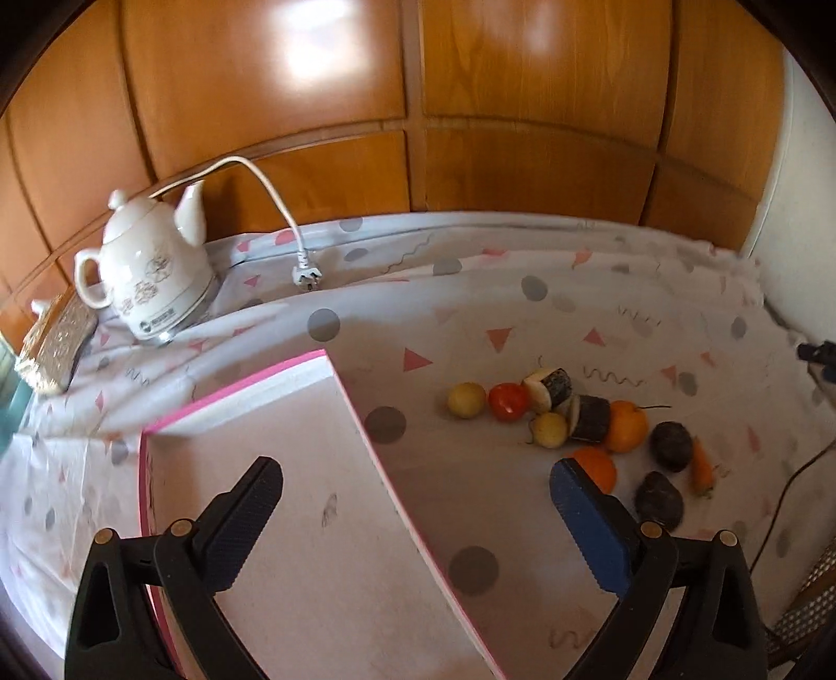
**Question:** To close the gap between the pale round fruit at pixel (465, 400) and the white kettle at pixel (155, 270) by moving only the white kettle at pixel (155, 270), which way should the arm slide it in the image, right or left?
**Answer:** right

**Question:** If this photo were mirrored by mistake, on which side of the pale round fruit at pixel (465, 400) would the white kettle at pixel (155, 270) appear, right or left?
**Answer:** right

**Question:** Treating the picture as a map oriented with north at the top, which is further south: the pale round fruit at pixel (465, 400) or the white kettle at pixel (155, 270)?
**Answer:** the pale round fruit

